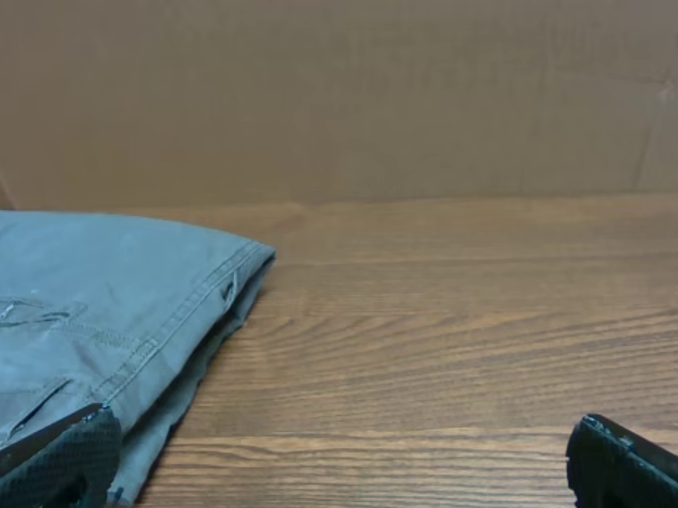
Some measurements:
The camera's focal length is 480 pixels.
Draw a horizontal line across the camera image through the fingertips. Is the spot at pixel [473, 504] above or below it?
below
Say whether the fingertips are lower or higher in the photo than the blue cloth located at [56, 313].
lower
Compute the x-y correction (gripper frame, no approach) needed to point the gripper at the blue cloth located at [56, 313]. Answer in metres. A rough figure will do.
0.19 meters left, 0.09 meters down
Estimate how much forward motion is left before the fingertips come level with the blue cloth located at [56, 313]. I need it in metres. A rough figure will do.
0.19 meters
